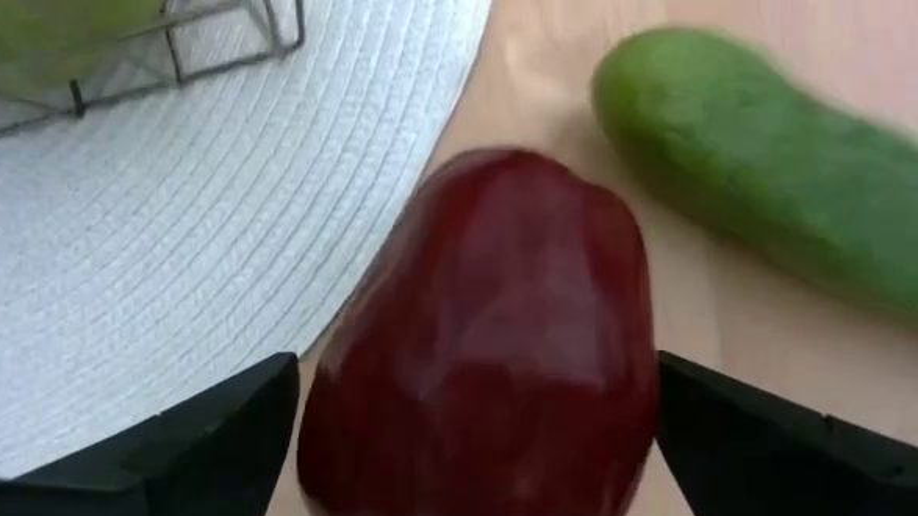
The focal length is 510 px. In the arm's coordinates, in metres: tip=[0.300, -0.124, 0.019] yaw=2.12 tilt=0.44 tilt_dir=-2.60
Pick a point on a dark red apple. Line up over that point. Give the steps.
Dark red apple: pixel (482, 360)
Where the gripper would land: (468, 370)
Offset right in the picture ~ -0.001 m
Offset up in the picture ~ 0.004 m
Picture right, in the arm's axes = (cos(yaw), sin(yaw)) = (cos(2.12), sin(2.12)) = (-0.522, 0.853)
Picture up, in the arm's axes = (-sin(yaw), cos(yaw)) = (-0.853, -0.522)
Move = offset right * picture right + offset up * picture up = -0.001 * (-0.522, 0.853) + 0.004 * (-0.853, -0.522) = (-0.003, -0.003) m
New position = tip + move = (0.300, -0.124) + (-0.003, -0.003) = (0.297, -0.127) m
Distance to move = sqrt((-0.003)**2 + (-0.003)**2) = 0.004 m
Lined up before the move (within 0.02 m)? 0.004 < 0.02, so yes
